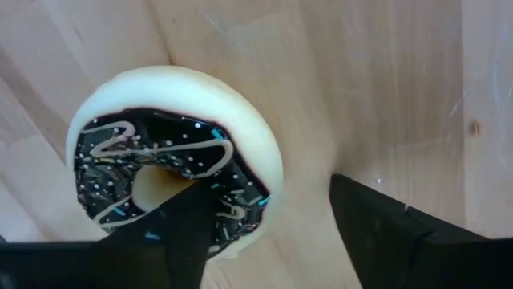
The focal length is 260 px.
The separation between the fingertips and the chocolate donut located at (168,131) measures 2in.
